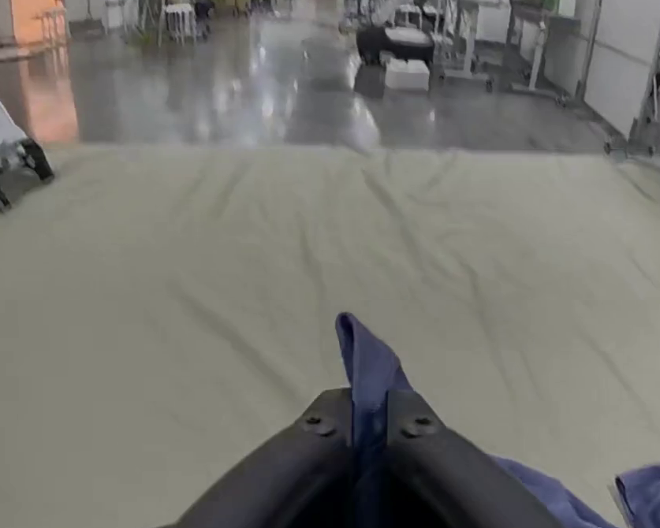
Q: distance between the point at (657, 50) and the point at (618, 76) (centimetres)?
48.8 centimetres.

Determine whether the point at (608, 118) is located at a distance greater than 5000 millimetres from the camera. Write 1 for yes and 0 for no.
0

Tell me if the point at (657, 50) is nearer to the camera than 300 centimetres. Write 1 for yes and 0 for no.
1

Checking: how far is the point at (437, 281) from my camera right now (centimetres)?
55.4 centimetres.

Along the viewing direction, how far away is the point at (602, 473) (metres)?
0.327 metres.

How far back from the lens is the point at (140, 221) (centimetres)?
64.7 centimetres.

